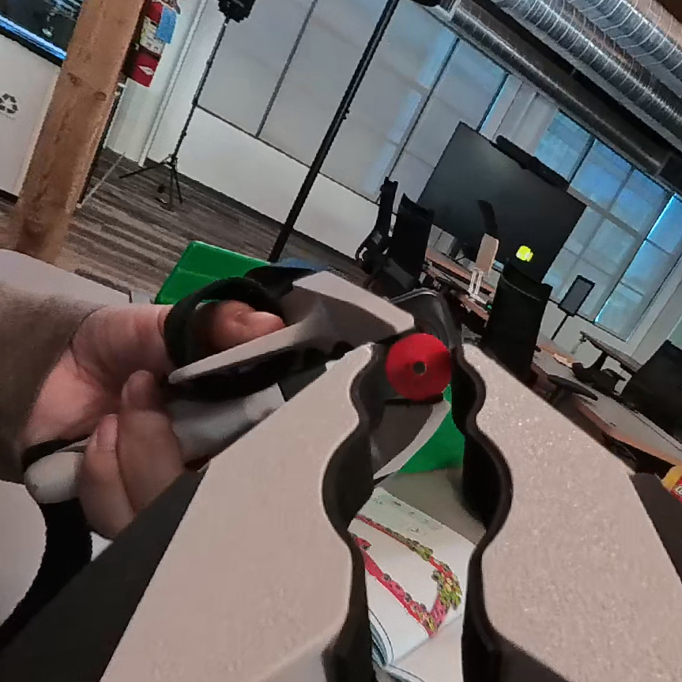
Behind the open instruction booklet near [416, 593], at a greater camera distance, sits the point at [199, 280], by 0.191 m.
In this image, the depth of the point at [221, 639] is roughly 0.070 m.
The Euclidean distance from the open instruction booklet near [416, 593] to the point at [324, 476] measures 0.308 m.
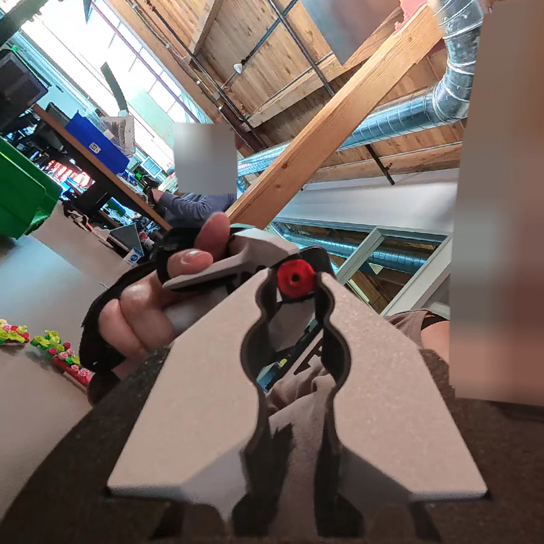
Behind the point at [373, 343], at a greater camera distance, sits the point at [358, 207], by 4.212 m.
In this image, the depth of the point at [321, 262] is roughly 0.308 m.
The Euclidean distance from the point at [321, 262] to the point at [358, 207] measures 4.176 m.
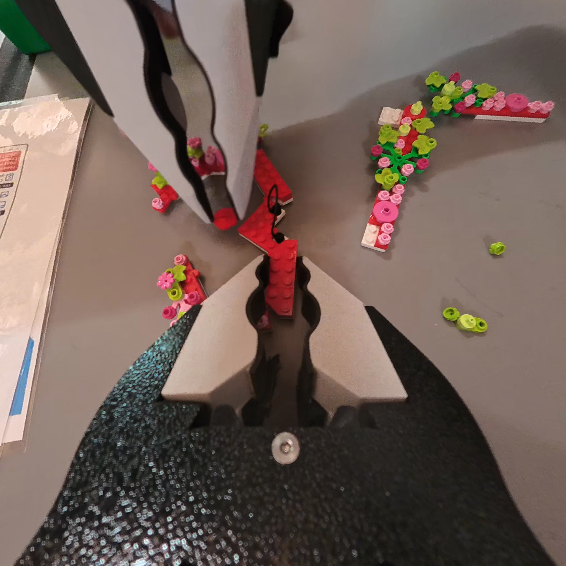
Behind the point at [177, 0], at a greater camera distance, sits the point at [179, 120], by 0.057 m.
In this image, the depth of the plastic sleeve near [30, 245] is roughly 0.175 m.
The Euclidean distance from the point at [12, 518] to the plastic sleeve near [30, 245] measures 0.165 m.
